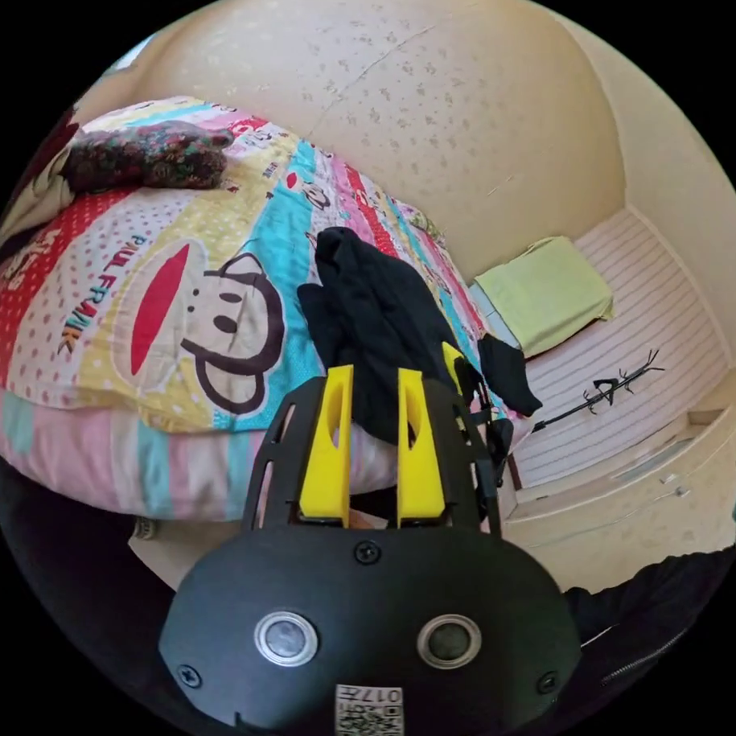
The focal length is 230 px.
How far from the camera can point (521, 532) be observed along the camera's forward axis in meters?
1.12

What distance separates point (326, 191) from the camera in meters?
0.65

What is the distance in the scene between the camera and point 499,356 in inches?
32.42

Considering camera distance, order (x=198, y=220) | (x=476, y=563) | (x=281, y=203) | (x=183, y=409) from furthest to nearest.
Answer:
(x=281, y=203)
(x=198, y=220)
(x=183, y=409)
(x=476, y=563)

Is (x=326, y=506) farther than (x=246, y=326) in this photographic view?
No

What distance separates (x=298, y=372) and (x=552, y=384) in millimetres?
2801

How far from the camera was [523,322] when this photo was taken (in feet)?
6.21

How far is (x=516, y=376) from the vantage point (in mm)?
809

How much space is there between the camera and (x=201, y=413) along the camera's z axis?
0.507 ft

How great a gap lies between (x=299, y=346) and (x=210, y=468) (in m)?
0.16

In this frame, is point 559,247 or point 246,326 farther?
point 559,247

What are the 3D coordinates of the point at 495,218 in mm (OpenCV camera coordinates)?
(1170, -1405, 1634)

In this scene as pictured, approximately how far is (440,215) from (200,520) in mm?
2165

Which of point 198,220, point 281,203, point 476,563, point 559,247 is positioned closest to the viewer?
point 476,563

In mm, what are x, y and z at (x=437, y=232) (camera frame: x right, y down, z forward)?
(538, -1063, 1545)

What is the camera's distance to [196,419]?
0.15 meters

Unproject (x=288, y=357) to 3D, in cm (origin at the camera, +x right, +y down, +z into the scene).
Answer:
(-8.9, -1.2, 24.4)

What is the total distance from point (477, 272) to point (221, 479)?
2723 mm

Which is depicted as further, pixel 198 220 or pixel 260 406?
pixel 198 220

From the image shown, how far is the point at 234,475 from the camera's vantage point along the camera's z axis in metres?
0.17

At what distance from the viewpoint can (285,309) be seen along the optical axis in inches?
10.70

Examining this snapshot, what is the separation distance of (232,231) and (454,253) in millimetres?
2205

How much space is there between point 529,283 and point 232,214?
101.16 inches
